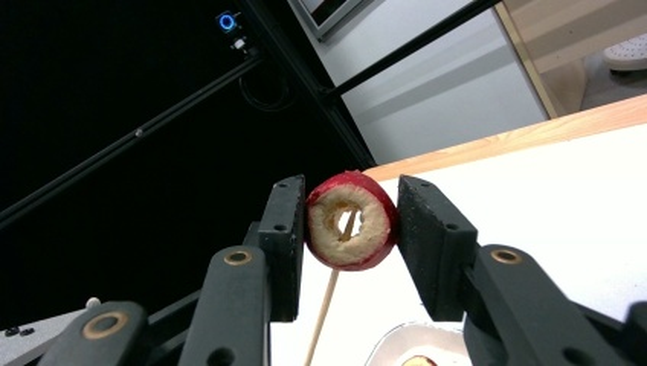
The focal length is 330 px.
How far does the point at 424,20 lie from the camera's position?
1.38m

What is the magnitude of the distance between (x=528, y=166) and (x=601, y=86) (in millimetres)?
1697

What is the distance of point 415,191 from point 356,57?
1709 mm

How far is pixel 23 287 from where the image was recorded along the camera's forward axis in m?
1.01

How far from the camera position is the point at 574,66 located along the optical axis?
4.863ft

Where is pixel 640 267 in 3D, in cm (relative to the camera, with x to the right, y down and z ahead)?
(18.8, 5.1, 19.6)

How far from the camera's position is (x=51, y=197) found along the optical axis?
1.03 meters

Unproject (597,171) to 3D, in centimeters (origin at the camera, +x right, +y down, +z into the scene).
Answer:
(23.0, -0.9, 27.6)

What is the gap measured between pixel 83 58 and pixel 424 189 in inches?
56.74

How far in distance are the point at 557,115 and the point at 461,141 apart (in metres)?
0.40

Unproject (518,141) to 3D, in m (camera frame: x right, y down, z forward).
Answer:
(0.252, -0.054, 0.427)

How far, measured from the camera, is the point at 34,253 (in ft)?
3.37

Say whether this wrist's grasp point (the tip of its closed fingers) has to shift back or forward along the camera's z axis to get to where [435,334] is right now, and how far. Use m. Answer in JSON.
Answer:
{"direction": "forward", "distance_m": 0.115}

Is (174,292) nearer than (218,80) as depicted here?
Yes

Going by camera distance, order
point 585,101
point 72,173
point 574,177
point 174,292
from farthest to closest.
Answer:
point 585,101, point 174,292, point 72,173, point 574,177

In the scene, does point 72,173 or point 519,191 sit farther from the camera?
point 72,173

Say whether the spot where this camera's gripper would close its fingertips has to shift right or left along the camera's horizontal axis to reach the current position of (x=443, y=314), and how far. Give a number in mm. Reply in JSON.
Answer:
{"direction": "right", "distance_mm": 19}

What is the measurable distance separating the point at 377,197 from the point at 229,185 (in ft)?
4.54

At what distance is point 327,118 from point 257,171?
1.334 feet

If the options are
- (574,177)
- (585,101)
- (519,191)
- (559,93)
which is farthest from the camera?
(585,101)

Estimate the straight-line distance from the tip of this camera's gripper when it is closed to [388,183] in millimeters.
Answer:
420

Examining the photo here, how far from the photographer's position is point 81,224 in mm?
1101

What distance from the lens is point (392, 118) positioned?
5.797ft

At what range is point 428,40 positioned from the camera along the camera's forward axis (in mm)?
1126

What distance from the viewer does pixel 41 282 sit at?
1.03m

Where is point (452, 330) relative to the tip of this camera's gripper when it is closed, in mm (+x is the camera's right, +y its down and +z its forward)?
(76, 90, 103)

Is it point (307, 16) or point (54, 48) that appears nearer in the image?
point (54, 48)
